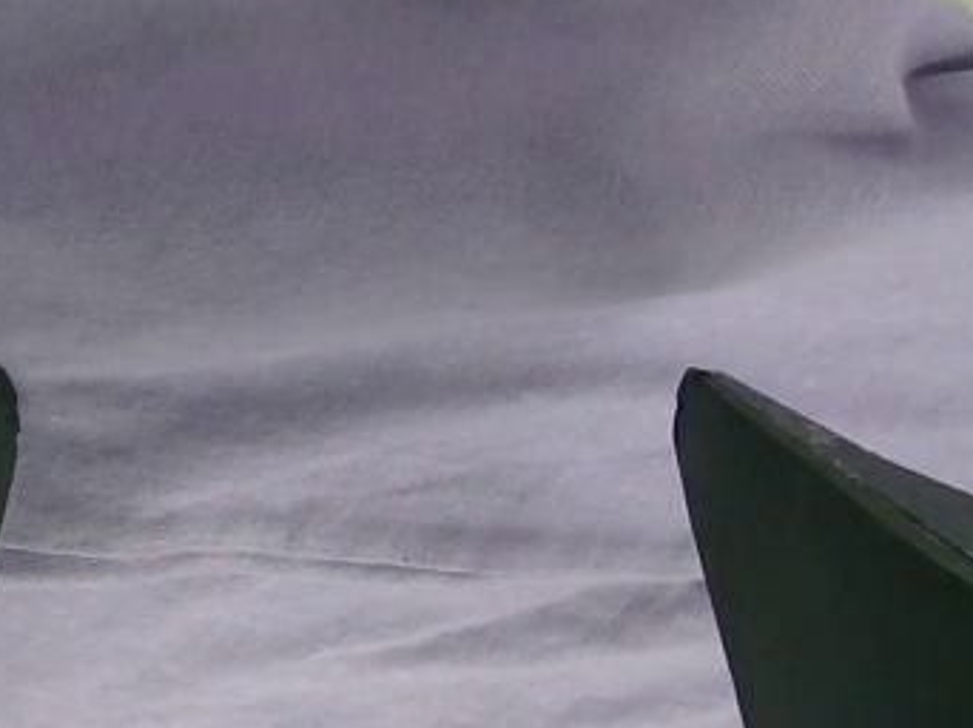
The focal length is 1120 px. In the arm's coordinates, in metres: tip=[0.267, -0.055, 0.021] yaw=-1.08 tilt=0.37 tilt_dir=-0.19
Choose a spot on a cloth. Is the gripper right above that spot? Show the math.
Cloth: at (348, 140)
Going straight down, the gripper lands at: (328, 360)
Error right in the picture ≈ 0.003 m
Error up in the picture ≈ 0.035 m
Picture right, in the arm's axes = (cos(yaw), sin(yaw)) = (cos(-1.08), sin(-1.08)) = (0.471, -0.882)
Picture up, in the arm's axes = (-sin(yaw), cos(yaw)) = (0.882, 0.471)
Move = error right × picture right + error up × picture up = 0.003 × (0.471, -0.882) + 0.035 × (0.882, 0.471) = (0.032, 0.014) m
Goal = tip + move = (0.267, -0.055) + (0.032, 0.014) = (0.299, -0.041) m
Distance to move = √(0.032² + 0.014²) = 0.035 m
Lined up (within 0.02 m)? 0.035 ≥ 0.02, so no
